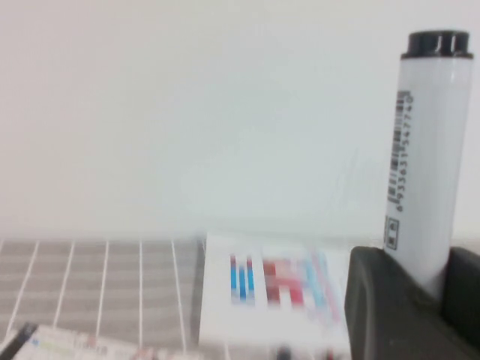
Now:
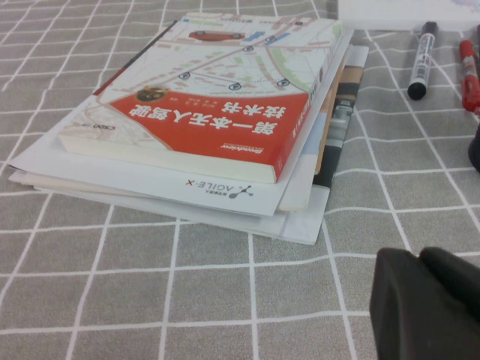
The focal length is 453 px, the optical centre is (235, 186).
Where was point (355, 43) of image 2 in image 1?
out of view
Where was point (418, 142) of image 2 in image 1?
out of view
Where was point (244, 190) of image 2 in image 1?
out of view
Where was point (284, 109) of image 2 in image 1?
out of view
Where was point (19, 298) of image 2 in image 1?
out of view
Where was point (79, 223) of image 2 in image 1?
out of view
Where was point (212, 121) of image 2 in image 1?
out of view
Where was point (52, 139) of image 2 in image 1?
out of view
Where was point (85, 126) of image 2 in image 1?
out of view
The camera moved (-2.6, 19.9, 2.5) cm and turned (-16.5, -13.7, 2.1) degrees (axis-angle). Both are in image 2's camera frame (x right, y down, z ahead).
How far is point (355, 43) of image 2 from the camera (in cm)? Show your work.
Match in image 1: out of view, so can't triangulate
Depth ~ 49.6 cm
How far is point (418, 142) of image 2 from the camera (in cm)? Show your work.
Match in image 1: out of view, so can't triangulate
Depth ~ 35.8 cm
